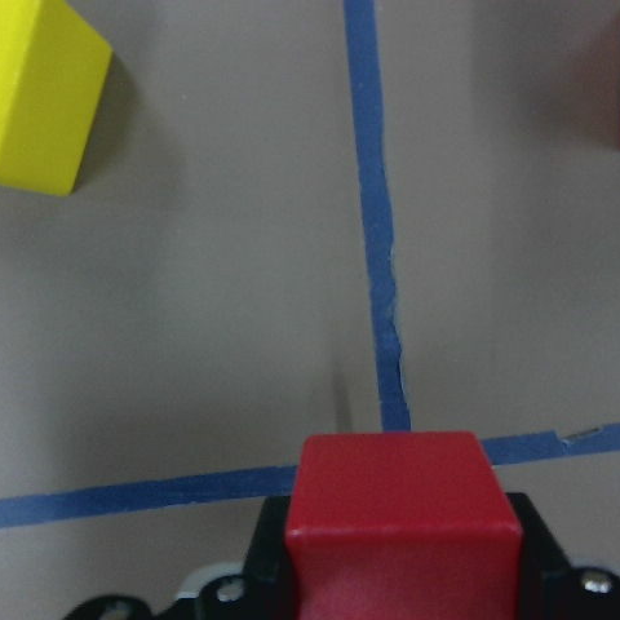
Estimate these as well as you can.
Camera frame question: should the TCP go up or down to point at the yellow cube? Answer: Up
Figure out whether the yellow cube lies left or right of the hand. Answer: Left
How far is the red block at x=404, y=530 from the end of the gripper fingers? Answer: 3.3 centimeters
